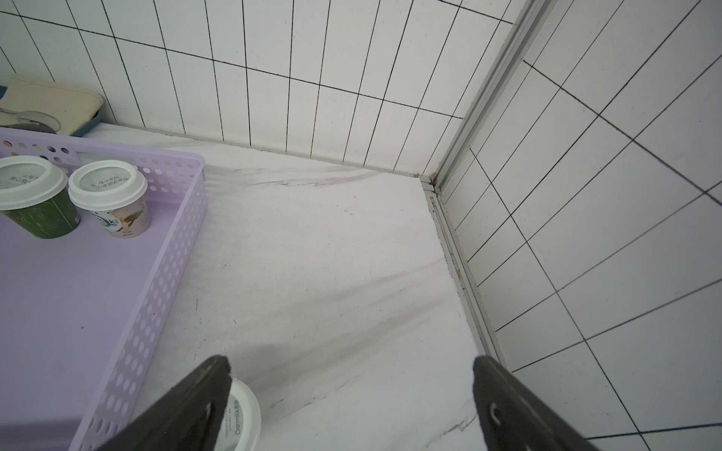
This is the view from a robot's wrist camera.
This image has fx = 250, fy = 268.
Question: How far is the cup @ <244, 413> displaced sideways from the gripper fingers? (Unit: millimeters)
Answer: left by 84

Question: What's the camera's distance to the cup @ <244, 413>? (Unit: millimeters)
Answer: 198

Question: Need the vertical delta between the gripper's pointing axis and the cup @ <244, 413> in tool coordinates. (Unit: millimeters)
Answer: down by 124

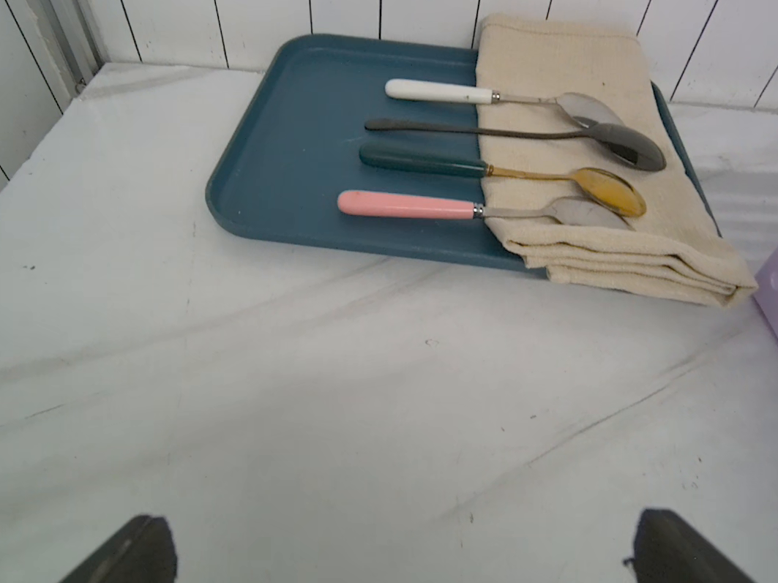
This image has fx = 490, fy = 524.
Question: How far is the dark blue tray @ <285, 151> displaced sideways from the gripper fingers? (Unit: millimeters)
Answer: left by 67

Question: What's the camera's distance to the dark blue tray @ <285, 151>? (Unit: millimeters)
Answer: 332

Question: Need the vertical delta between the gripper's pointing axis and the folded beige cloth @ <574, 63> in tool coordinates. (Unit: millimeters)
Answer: up by 37

